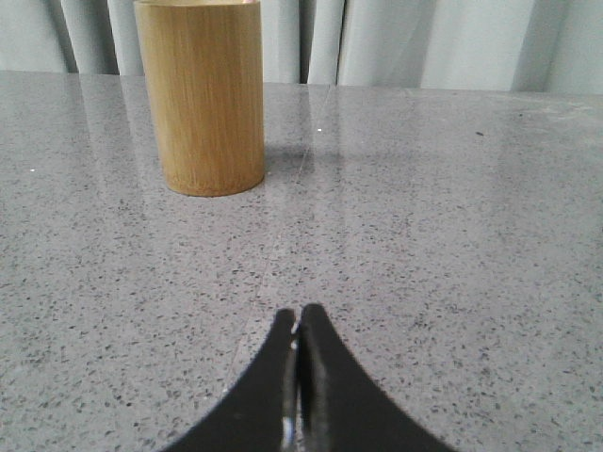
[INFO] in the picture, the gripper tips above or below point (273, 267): below
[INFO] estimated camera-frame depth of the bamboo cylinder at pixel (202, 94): 301 millimeters
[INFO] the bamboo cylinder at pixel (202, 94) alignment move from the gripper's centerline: left: 67 millimeters, up: 38 millimeters
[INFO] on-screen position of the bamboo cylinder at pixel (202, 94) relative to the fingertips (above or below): above
